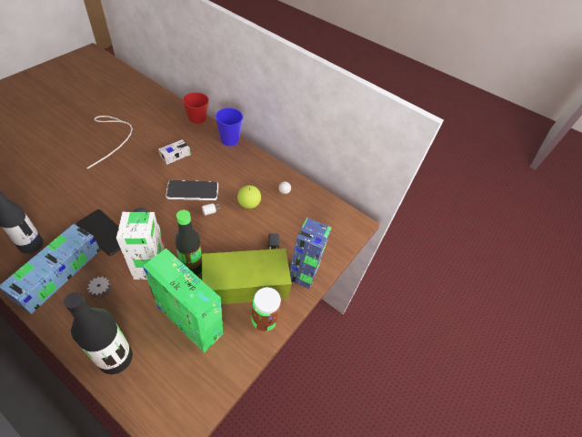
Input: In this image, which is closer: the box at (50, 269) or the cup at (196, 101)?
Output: box
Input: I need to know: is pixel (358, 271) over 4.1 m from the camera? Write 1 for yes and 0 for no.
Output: 0
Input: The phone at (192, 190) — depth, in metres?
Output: 1.235
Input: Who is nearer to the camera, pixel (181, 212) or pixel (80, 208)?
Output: pixel (181, 212)
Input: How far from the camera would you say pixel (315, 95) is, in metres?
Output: 1.221
